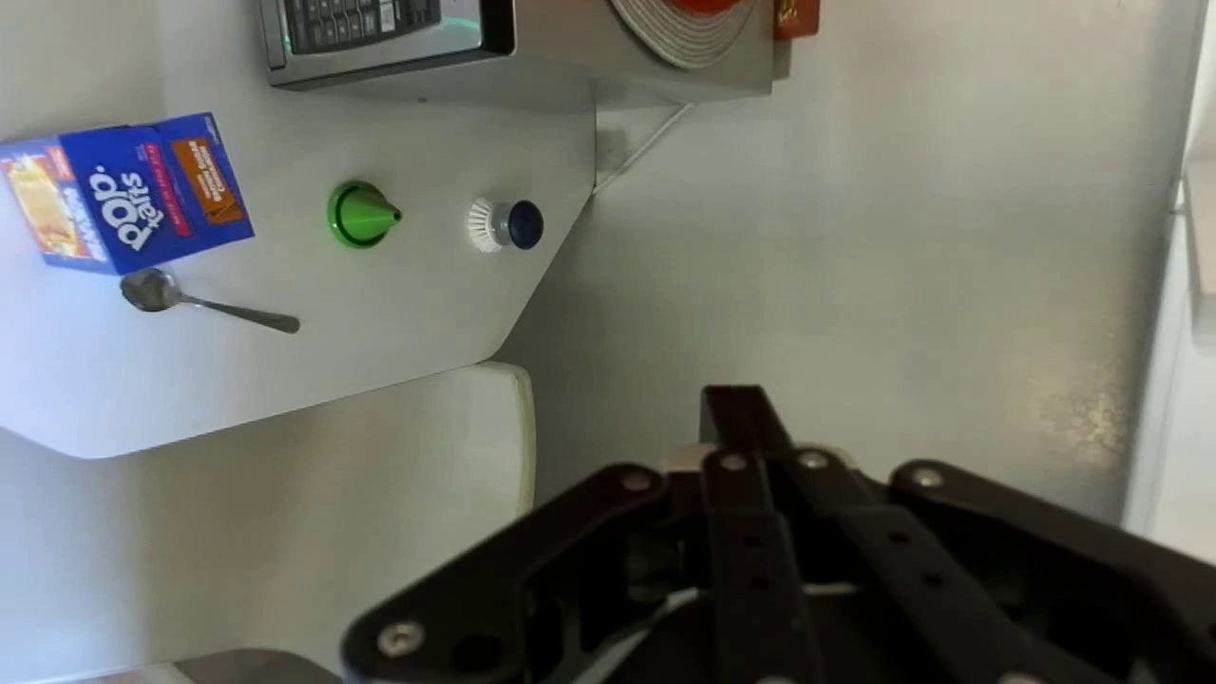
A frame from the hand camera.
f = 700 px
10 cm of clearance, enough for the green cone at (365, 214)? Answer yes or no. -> Yes.
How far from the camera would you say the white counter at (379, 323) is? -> Around 78.4 cm.
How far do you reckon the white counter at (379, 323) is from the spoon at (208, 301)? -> Around 18.4 cm.
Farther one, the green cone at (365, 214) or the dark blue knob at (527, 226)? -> The dark blue knob.
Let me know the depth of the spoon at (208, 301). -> Around 63.3 cm.
